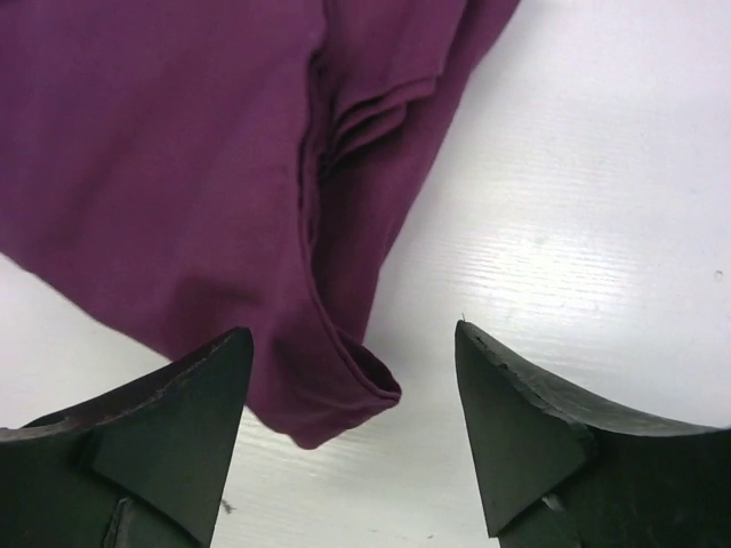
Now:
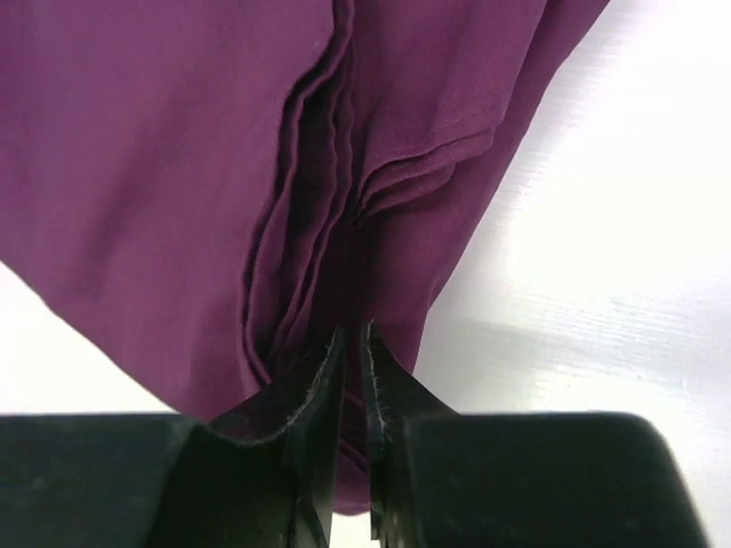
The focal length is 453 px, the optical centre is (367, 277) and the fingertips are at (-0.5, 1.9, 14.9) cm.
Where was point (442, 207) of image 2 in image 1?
[396, 159]
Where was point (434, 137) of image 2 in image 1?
[390, 82]
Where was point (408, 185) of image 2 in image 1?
[372, 122]
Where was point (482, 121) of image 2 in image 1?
[425, 70]
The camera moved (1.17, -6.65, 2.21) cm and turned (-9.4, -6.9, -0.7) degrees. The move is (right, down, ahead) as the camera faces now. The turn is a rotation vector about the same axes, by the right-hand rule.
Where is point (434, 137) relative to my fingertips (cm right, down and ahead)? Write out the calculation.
Same point in image 1: (390, 82)
Lens distortion: small
Without the rotation = (390, 82) rotated by (9.4, 6.9, 0.7) degrees = (453, -17)
Parallax in y = -17 - 137 = -154 px
Pixels from centre = -17 - 277 = -294 px
Depth = (focal length × move down - pixels from centre × move ahead) / parallax = (453 × (-6.65) - (-294) × 2.21) / (-154) = (-3012.45 - (-649.74)) / (-154) = -2362.71 / (-154) = 15.3 cm
Right of the camera = (x - centre x) × depth / focal length = (434 - 367) × 15.3 / 453 = 2.3 cm
Down from the camera = (y - centre y) × depth / focal length = (137 - 277) × 15.3 / 453 = -4.7 cm
Offset = (right, down, depth) - fingertips = (2.3, -4.7, 15.3) - (-0.5, 1.9, 14.9) = (2.8, -6.6, 0.4) cm
Between the fingers? no
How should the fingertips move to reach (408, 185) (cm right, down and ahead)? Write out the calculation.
Same point in image 1: (372, 122)
Lens distortion: small
Without the rotation = (372, 122) rotated by (9.4, 6.9, 0.7) degrees = (432, 32)
Parallax in y = 32 - 185 = -153 px
Pixels from centre = 32 - 277 = -245 px
Depth = (focal length × move down - pixels from centre × move ahead) / parallax = (453 × (-6.65) - (-245) × 2.21) / (-153) = (-3012.45 - (-541.45)) / (-153) = -2471 / (-153) = 16.2 cm
Right of the camera = (x - centre x) × depth / focal length = (408 - 367) × 16.2 / 453 = 1.5 cm
Down from the camera = (y - centre y) × depth / focal length = (185 - 277) × 16.2 / 453 = -3.3 cm
Offset = (right, down, depth) - fingertips = (1.5, -3.3, 16.2) - (-0.5, 1.9, 14.9) = (2.0, -5.2, 1.3) cm
Between the fingers? no
